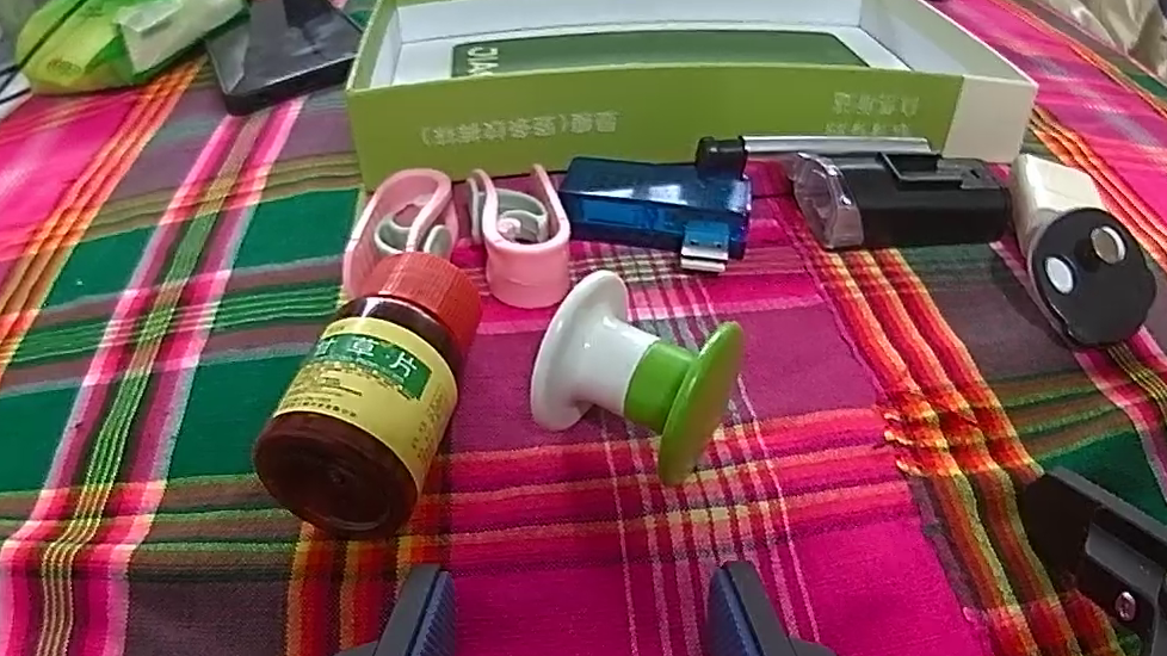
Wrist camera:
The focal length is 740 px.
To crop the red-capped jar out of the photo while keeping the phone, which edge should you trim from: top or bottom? bottom
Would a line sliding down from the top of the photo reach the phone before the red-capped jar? yes
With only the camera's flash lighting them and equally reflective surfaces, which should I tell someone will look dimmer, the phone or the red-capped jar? the phone
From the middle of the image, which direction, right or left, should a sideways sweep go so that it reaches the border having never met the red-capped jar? right
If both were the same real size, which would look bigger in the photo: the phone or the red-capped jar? the red-capped jar
